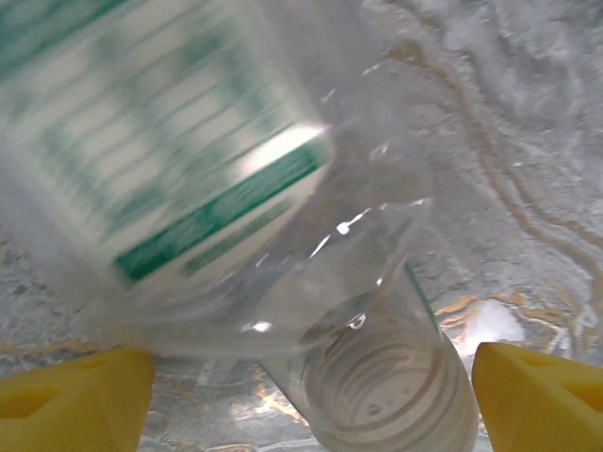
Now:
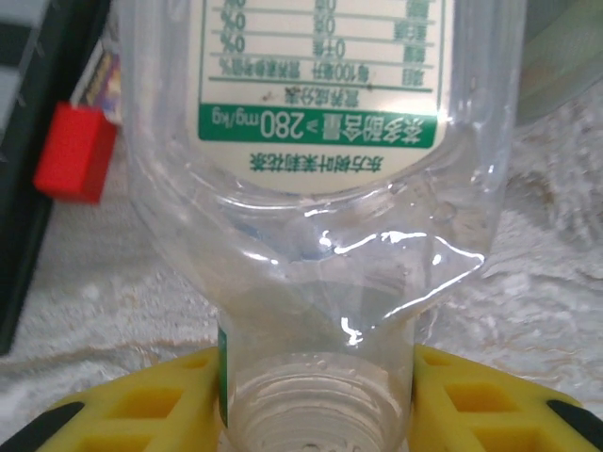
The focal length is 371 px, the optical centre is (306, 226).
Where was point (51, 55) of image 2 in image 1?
out of view
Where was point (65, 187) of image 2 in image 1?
out of view
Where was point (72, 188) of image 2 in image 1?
out of view
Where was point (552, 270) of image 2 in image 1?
out of view
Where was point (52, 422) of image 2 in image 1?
on the gripper
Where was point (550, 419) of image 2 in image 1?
on the gripper
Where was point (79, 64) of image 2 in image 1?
out of view
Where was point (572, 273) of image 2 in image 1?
out of view
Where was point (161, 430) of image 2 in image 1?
on the gripper
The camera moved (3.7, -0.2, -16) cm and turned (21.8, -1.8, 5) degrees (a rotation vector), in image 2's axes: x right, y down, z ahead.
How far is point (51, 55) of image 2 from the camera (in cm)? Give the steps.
Same point in image 1: out of view, so can't triangulate
Depth ≈ 24.4 cm
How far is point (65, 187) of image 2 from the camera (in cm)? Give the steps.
Same point in image 1: out of view, so can't triangulate
Depth ≈ 23.4 cm
